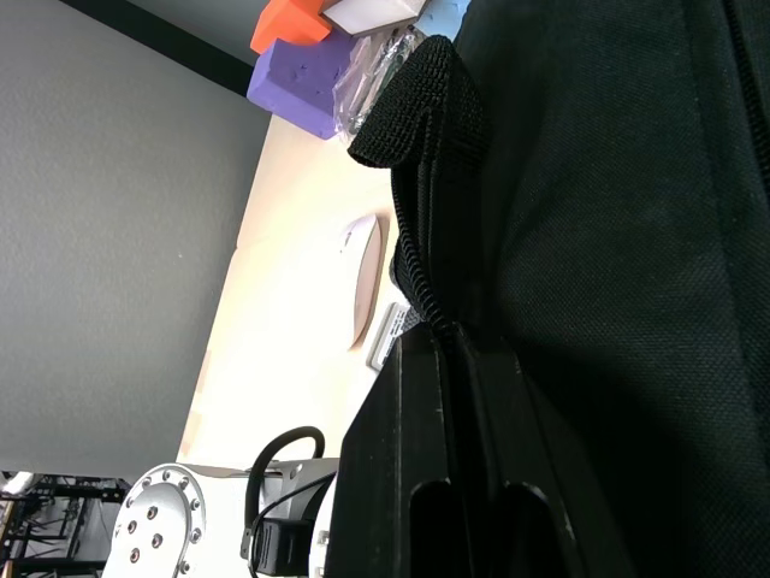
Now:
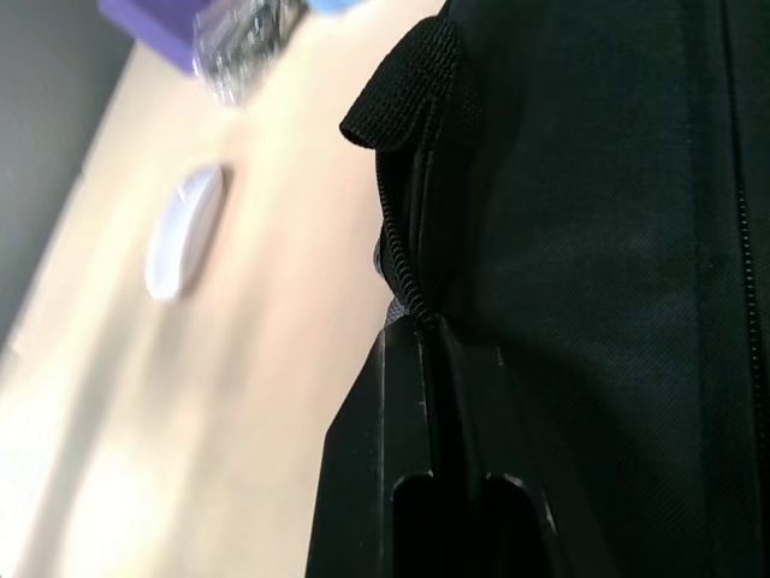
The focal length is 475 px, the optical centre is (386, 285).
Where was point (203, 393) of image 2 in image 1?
hidden
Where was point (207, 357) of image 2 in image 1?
hidden
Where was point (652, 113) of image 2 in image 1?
moved
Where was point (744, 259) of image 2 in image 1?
moved
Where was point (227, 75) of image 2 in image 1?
hidden
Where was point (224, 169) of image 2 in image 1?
[380, 218]
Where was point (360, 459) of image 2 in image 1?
on the gripper
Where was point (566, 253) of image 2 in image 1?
moved
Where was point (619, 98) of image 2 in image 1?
moved
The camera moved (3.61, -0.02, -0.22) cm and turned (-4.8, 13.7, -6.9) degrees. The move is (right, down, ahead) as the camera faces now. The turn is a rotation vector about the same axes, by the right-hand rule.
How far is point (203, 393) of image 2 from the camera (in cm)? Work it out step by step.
Same point in image 1: hidden, so can't triangulate
Depth: about 24.5 cm
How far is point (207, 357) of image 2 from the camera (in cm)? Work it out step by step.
Same point in image 1: hidden, so can't triangulate
Depth: about 25.5 cm
